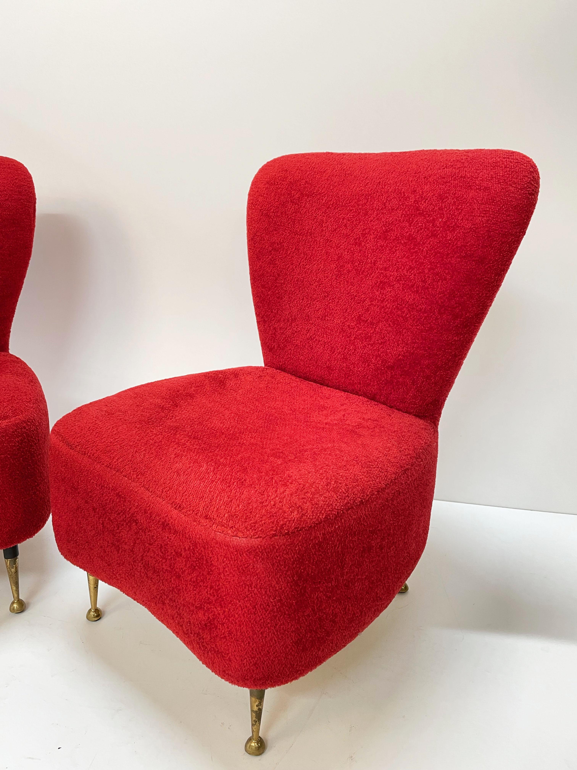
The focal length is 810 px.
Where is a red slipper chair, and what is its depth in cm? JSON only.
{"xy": [309, 423], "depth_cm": 133.0}
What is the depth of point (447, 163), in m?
1.366
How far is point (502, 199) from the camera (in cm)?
129.1
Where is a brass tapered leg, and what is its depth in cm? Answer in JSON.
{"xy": [255, 725], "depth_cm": 122.0}
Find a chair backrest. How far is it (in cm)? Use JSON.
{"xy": [383, 265], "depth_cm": 143.3}
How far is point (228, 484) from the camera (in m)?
1.127
